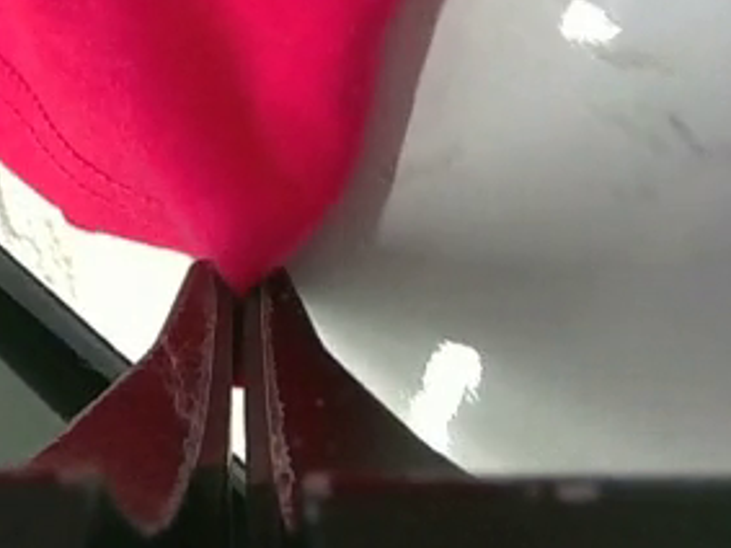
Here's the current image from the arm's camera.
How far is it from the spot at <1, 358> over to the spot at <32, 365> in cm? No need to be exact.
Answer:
1
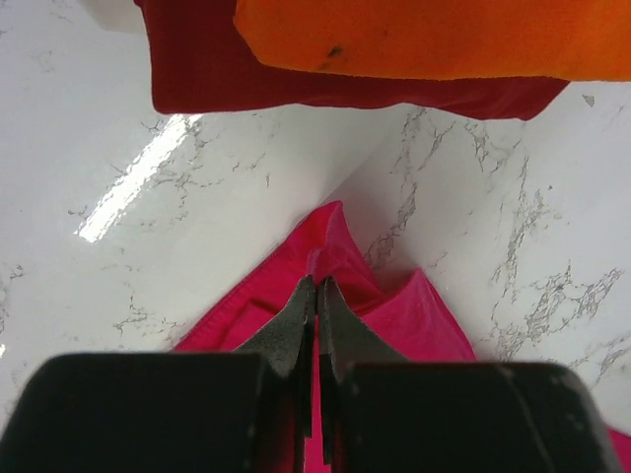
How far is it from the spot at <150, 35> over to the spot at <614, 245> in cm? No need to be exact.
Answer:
35
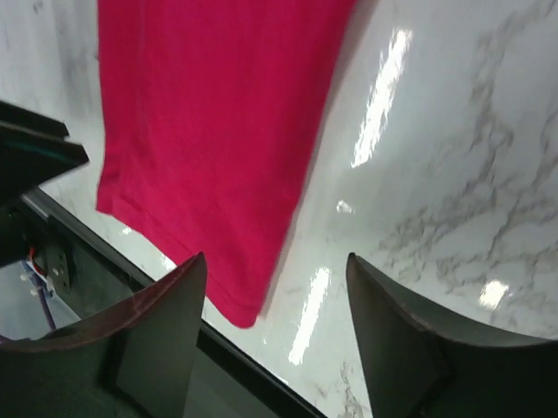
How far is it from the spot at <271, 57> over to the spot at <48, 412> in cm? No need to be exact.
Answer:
15
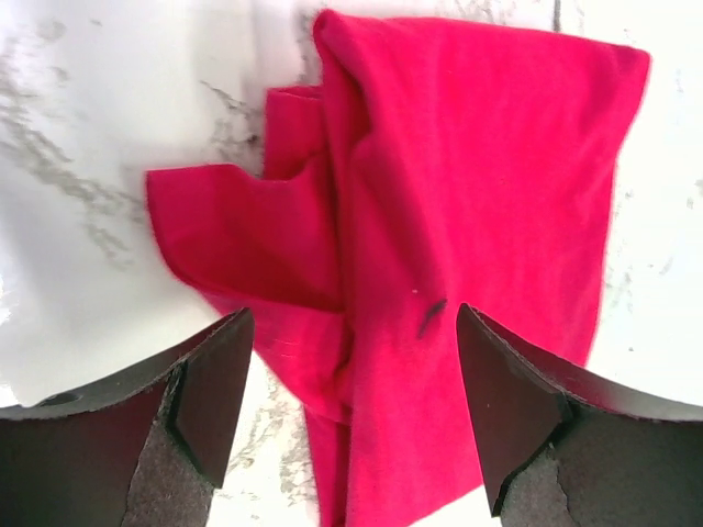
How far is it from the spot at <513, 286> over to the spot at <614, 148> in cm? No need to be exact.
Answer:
8
